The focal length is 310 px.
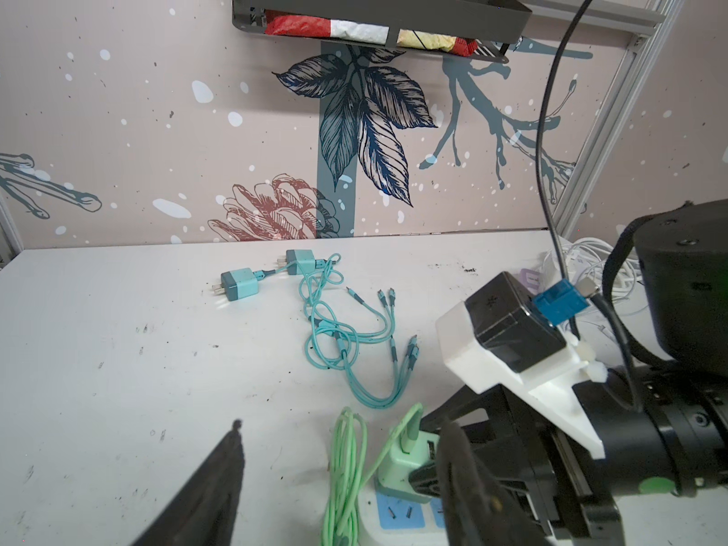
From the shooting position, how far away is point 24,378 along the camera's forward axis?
294mm

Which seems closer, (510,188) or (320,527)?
(320,527)

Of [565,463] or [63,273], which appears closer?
[565,463]

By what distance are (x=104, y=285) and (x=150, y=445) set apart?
11.02 inches

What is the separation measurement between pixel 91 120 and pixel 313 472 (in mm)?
580

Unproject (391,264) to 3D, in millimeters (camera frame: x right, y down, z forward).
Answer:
(48, -16, 587)

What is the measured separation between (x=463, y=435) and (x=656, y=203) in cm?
83.6

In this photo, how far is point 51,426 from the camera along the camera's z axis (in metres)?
0.26

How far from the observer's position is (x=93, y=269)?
17.65 inches

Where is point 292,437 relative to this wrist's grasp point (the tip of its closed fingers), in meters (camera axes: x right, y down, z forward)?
(-0.062, 0.100, 0.202)

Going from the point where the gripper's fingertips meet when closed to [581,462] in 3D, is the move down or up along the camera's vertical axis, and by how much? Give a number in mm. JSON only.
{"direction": "down", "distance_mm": 38}

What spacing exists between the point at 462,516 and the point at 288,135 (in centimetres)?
59.1

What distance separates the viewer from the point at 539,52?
632 millimetres

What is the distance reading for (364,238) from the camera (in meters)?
0.66

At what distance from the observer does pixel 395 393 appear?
13.80 inches

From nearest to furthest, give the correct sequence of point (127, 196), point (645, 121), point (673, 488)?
point (673, 488)
point (127, 196)
point (645, 121)

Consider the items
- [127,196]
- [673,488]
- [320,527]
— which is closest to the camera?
[673,488]

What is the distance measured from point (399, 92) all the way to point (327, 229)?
29.0 centimetres

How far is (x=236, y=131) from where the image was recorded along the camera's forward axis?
0.53m

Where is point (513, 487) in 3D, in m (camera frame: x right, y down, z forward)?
(0.079, 0.107, 0.175)

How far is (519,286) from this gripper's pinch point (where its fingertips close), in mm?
108

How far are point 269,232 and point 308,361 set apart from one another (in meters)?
0.34

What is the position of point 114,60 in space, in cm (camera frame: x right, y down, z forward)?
(-37.7, -30.0, 42.4)

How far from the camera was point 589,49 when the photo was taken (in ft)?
2.15

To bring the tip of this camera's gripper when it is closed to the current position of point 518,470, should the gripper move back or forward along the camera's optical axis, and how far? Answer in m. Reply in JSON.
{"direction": "forward", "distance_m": 0.074}

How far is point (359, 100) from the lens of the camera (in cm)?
57.4

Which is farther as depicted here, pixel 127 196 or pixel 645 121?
pixel 645 121
